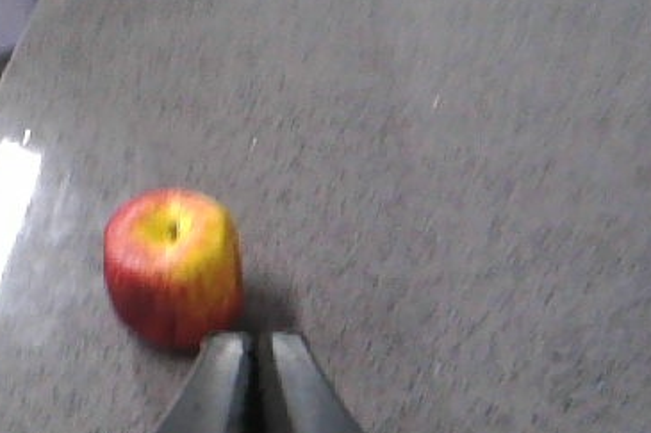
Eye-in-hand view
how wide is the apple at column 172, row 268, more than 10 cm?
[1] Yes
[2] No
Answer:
2
